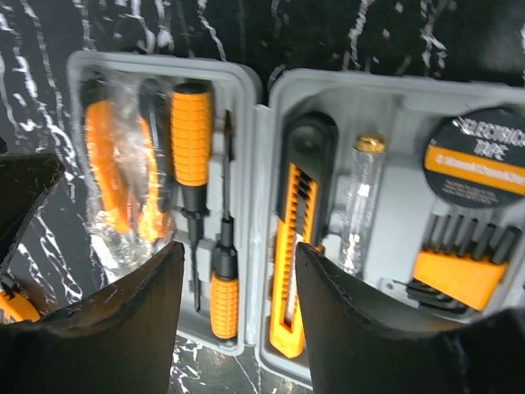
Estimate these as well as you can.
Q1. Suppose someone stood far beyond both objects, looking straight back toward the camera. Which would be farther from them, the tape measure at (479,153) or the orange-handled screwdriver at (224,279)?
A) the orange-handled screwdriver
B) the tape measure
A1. B

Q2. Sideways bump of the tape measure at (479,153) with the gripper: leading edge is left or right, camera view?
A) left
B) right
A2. B

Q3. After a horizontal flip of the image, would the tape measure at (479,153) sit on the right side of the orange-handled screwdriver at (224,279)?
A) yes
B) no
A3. B

